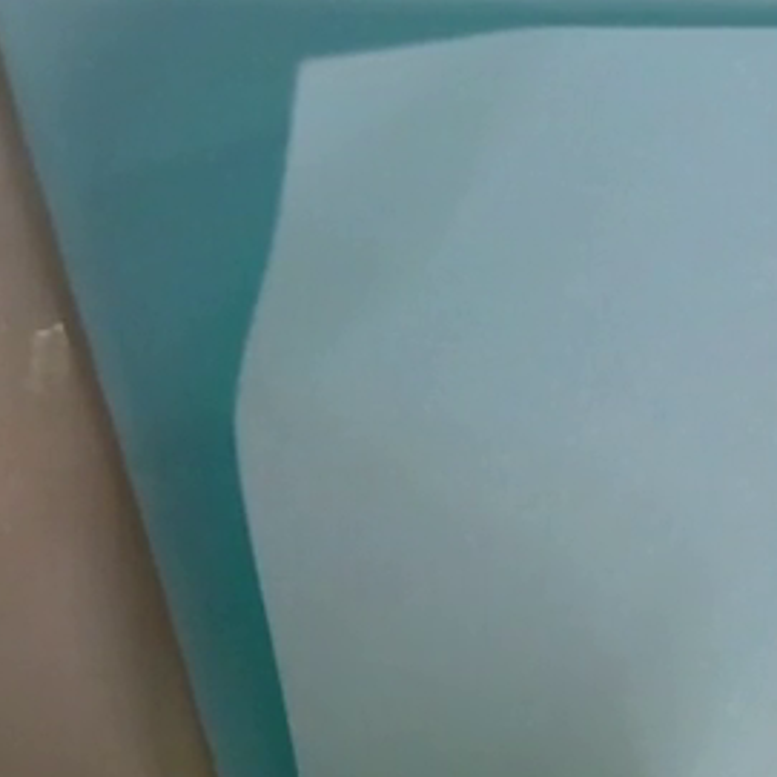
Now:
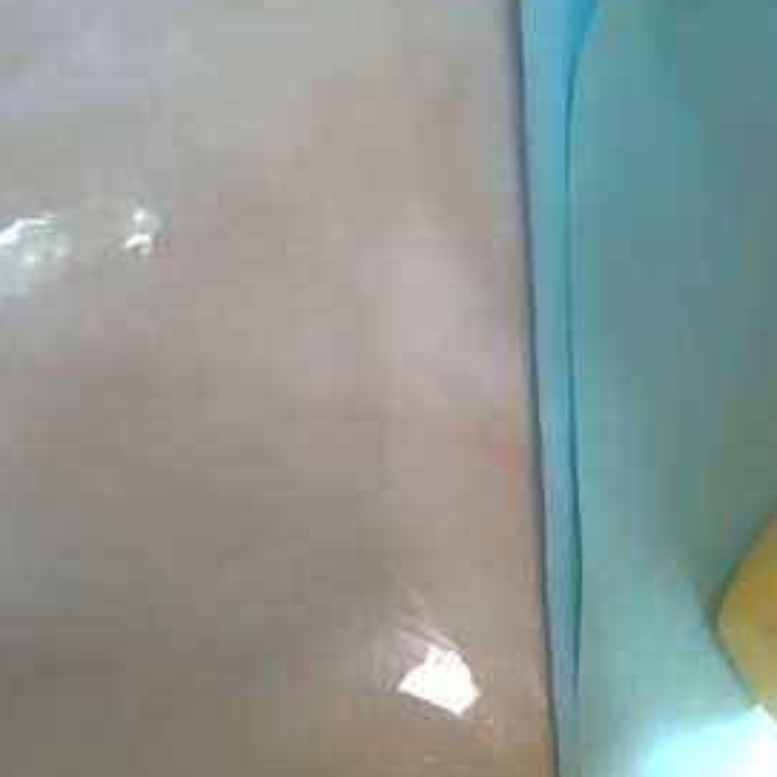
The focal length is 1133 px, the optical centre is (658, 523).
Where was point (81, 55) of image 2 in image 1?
out of view
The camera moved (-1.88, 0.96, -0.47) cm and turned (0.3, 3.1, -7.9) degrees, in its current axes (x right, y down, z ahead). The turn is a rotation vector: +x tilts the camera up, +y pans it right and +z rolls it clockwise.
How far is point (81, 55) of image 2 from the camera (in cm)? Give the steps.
Same point in image 1: out of view, so can't triangulate
Estimated depth ≈ 5.8 cm
